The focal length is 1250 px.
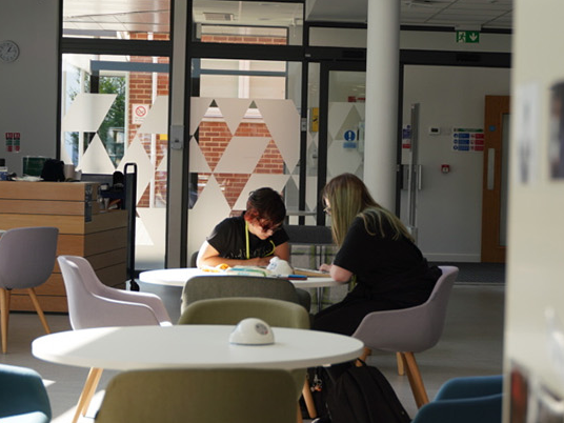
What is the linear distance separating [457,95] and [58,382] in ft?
30.9

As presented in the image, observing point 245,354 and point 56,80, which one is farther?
point 56,80

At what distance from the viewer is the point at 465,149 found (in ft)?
52.9

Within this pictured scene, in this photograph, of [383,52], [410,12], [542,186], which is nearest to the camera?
[542,186]

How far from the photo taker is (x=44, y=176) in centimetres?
1122

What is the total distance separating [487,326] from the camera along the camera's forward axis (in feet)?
34.2

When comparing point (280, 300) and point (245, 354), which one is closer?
point (245, 354)

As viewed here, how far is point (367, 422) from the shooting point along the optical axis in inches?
232

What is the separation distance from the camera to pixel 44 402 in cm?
429

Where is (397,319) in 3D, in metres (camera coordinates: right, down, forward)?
(0.57, 0.54, 6.18)

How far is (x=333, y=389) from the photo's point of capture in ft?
19.7

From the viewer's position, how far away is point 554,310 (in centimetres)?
180

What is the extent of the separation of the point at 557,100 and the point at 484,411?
6.98 ft

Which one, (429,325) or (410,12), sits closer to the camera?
(429,325)

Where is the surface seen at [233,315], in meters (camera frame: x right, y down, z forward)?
(-0.19, 0.40, 4.86)

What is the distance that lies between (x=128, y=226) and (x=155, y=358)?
9081mm

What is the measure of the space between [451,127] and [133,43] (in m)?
4.34

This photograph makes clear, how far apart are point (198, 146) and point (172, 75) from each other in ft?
2.76

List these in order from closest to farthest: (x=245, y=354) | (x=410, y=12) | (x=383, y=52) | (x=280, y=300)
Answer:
1. (x=245, y=354)
2. (x=280, y=300)
3. (x=383, y=52)
4. (x=410, y=12)

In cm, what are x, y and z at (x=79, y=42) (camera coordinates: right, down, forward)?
(-219, -184, 1411)

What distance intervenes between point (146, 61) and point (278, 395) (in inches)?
441

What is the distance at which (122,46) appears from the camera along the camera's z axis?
1414cm

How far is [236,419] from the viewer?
3181mm
